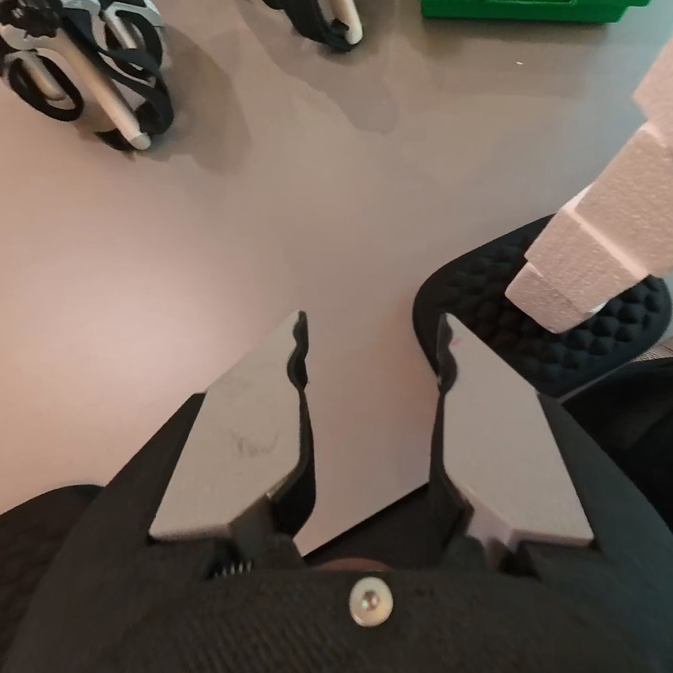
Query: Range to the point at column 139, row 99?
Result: 37.9cm
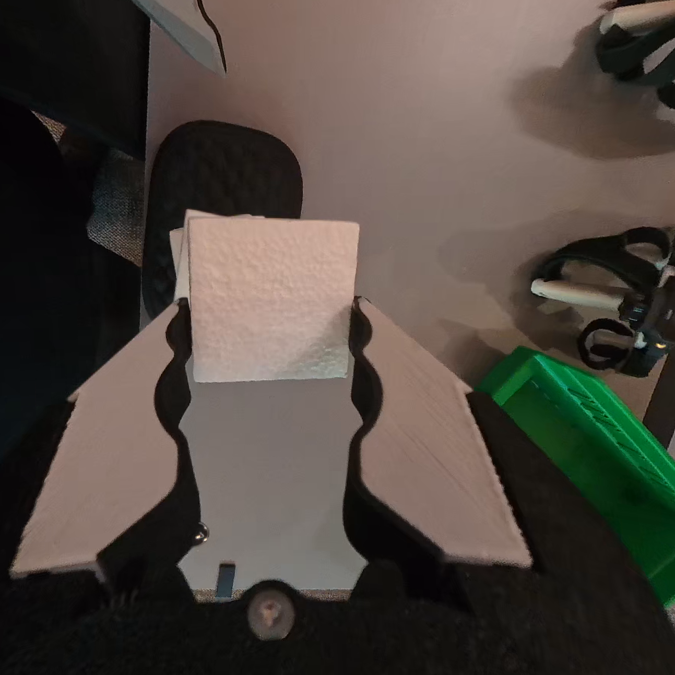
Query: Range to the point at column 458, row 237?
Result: 42.5cm
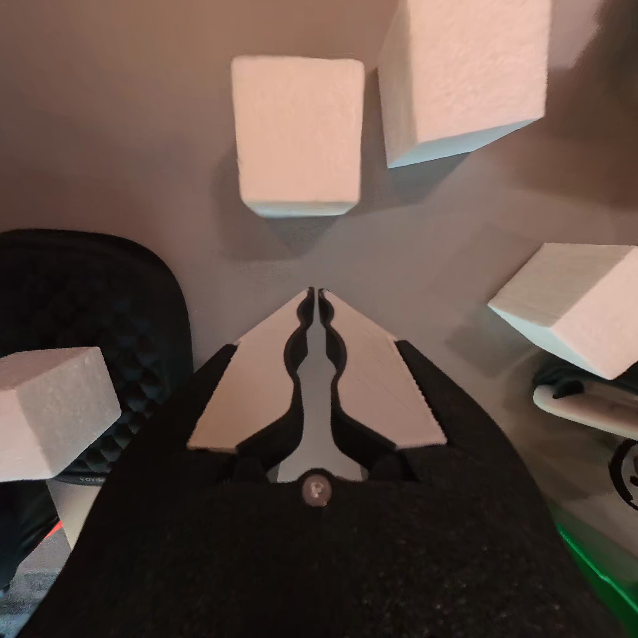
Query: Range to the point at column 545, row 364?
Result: 19.0cm
